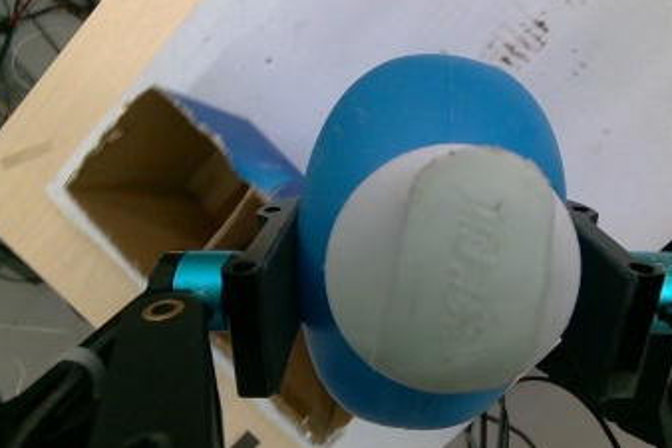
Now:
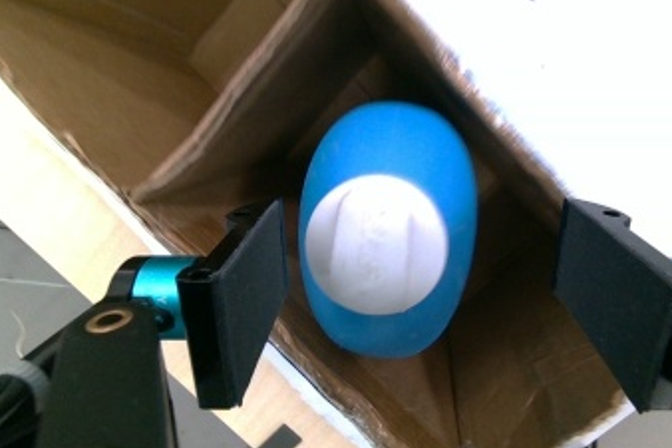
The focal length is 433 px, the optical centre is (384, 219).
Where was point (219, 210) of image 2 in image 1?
hidden
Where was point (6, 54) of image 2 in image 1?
[107, 226]
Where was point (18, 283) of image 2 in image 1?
[22, 329]
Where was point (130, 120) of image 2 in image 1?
[157, 246]
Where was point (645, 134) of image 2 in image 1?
hidden
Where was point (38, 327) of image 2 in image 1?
[38, 370]
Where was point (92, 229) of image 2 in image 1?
[116, 292]
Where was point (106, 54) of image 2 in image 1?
[143, 205]
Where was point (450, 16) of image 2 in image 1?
hidden
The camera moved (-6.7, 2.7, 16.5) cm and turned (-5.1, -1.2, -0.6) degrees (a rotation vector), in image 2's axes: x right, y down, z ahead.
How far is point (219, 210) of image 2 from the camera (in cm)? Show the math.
In image 1: hidden, so can't triangulate
Estimated depth: about 16.8 cm
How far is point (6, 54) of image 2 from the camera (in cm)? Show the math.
In image 1: (107, 226)
Lens distortion: small
Without the rotation = (107, 226) rotated by (5.1, 1.2, 0.6) degrees = (119, 185)
Shift in y = 185 - 54 = 131 px
Pixels from centre = 185 - 219 = -34 px
Depth = (focal length * move down - pixels from centre * move ahead) / shift = (433 * 2.7 - (-34) * 16.5) / 131 = (1169.1 - (-561)) / 131 = 1730.1 / 131 = 13.2 cm
